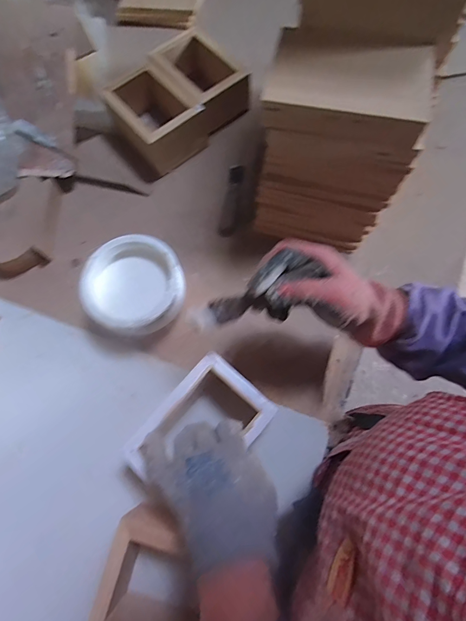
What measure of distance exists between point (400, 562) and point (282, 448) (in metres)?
0.23

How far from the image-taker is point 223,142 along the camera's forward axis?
21.84 inches

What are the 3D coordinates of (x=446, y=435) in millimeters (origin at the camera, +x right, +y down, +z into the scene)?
(151, 88, 242)

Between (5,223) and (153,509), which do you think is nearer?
(153,509)

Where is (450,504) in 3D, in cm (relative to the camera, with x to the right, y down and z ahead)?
(12.2, 10.9, 19.3)

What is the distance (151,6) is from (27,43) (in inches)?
10.66

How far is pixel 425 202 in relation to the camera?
54.6 cm

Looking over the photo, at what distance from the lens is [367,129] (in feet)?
1.03

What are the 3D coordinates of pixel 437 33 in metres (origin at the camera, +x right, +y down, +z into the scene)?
(0.193, -0.262, 0.325)

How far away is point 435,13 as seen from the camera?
0.32m

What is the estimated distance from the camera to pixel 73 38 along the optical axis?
0.55 metres

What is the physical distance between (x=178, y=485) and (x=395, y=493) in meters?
0.18

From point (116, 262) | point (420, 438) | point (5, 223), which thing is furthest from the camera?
point (5, 223)

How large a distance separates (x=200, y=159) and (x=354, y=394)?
3.047ft

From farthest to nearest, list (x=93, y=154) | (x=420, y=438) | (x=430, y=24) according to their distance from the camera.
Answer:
(x=93, y=154), (x=430, y=24), (x=420, y=438)

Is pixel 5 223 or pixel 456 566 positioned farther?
pixel 5 223

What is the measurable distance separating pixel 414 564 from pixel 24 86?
0.73m

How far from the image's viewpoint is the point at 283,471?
406 mm

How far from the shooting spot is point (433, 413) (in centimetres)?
26.8

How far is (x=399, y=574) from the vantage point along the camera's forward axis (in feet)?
0.62

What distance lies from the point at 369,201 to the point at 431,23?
16.6 cm

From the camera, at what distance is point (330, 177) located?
383 millimetres

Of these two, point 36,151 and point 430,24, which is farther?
point 36,151
